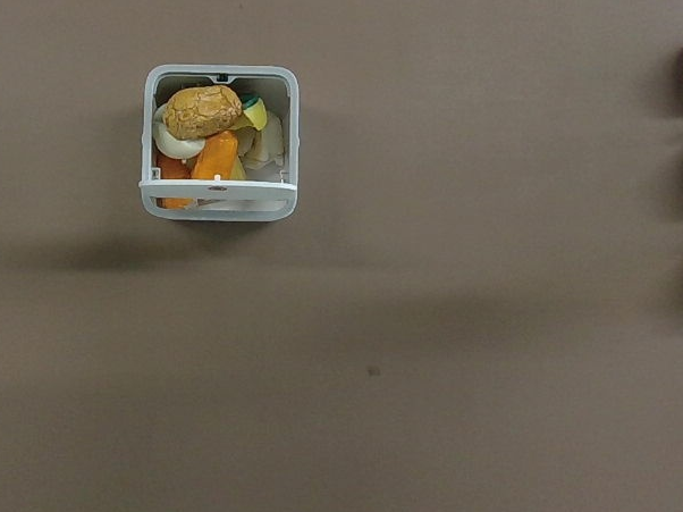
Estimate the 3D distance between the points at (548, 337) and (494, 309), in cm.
6.7
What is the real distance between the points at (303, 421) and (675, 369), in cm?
41.3
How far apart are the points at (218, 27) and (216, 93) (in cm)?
16.2
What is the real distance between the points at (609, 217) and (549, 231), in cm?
7.1
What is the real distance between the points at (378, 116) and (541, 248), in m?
0.23
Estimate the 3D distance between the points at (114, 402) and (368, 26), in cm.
50.8
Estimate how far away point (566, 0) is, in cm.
90.4
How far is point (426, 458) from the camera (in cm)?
84.5
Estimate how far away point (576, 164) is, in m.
0.89
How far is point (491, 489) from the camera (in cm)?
83.4
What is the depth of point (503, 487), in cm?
83.6
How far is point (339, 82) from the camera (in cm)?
89.5
